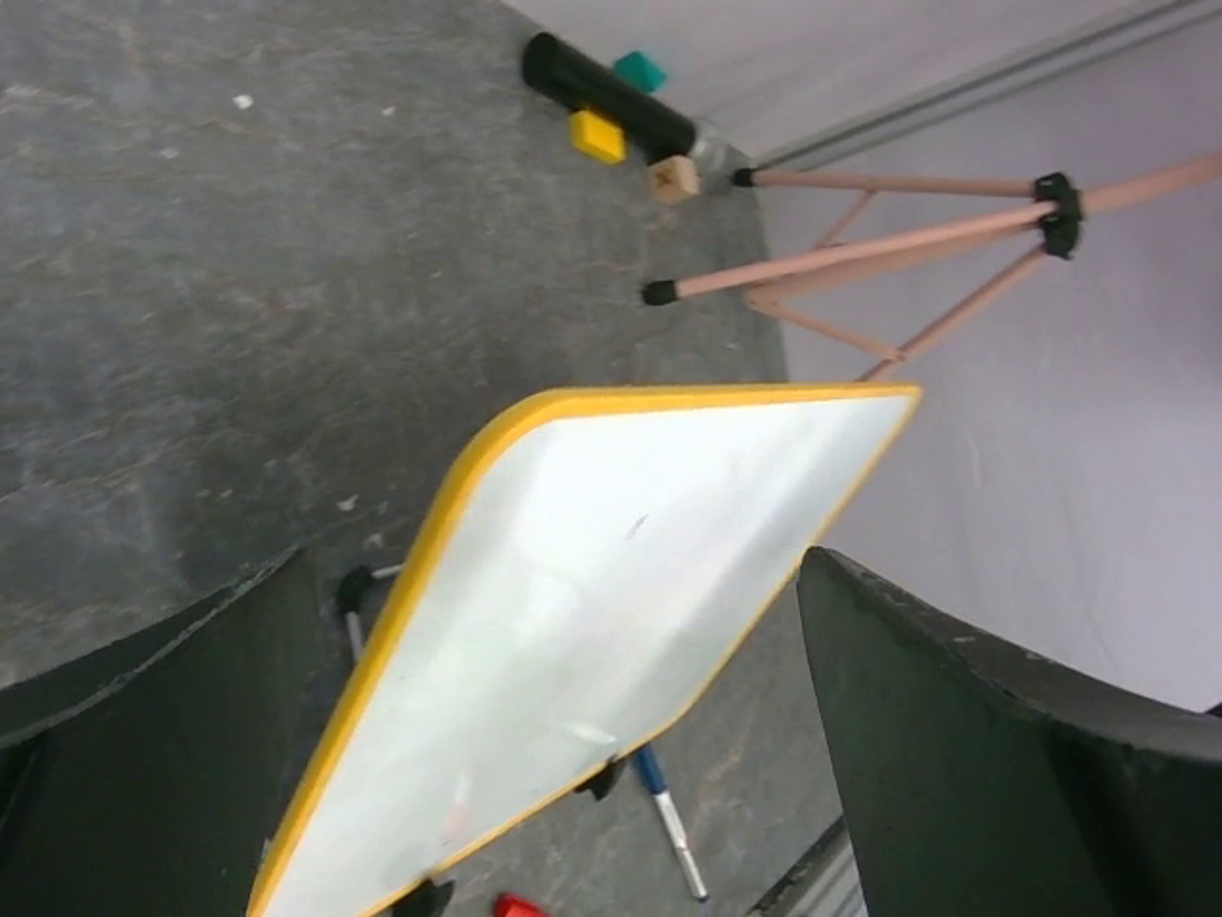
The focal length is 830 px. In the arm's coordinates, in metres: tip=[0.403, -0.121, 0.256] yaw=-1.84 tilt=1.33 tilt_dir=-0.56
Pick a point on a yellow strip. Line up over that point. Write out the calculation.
Yellow strip: at (569, 402)
Spot straight below the gripper: (51, 647)
Gap right in the picture ~ 0.033 m
Gap up in the picture ~ 0.049 m
Picture right, in the arm's axes = (cos(yaw), sin(yaw)) = (cos(-1.84), sin(-1.84)) = (-0.266, -0.964)
Picture up, in the arm's axes = (-sin(yaw), cos(yaw)) = (0.964, -0.266)
Move = gap right * picture right + gap up * picture up = 0.033 * (-0.266, -0.964) + 0.049 * (0.964, -0.266) = (0.038, -0.045) m
New position = tip + move = (0.403, -0.121) + (0.038, -0.045) = (0.441, -0.166) m
Distance to move = sqrt(0.038**2 + (-0.045)**2) = 0.059 m
Lined up already (within 0.02 m)? 0.059 >= 0.02, so no
